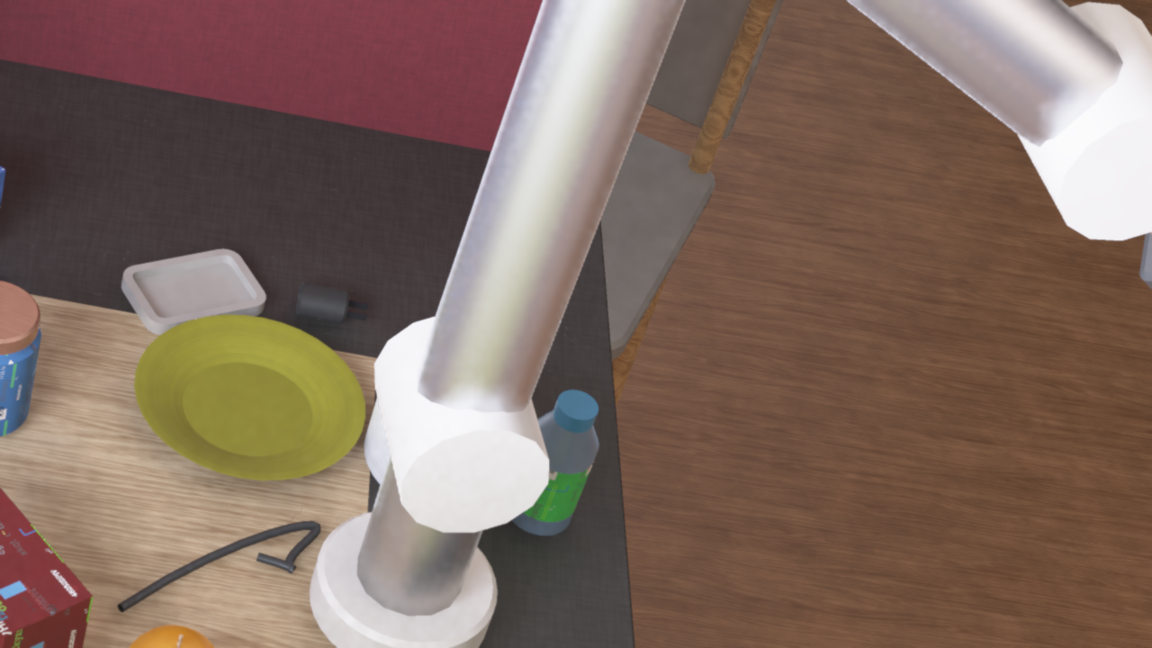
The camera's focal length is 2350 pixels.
(1) Say how far the plate located at (249, 397) is from the tray located at (192, 289). (in m)
Solution: ~0.12 m
(2) Say how far the spot at (262, 466) is from the bottle located at (565, 463). (in m)
Solution: ~0.22 m
(3) Say how far the spot at (898, 444) is from the spot at (43, 478). (in m)
Solution: ~1.93 m
(4) Say how far the spot at (155, 402) is from the spot at (185, 366). (in m)
Solution: ~0.05 m
(5) Say how far the spot at (370, 449) is from the spot at (625, 406). (in m)
Solution: ~1.57 m
(6) How far is the spot at (370, 449) from me, looking through this camera in m?
Solution: 1.72 m from the camera.
(7) Distance of the bottle located at (565, 463) from the lens in m?
Solution: The bottle located at (565, 463) sits about 1.67 m away.
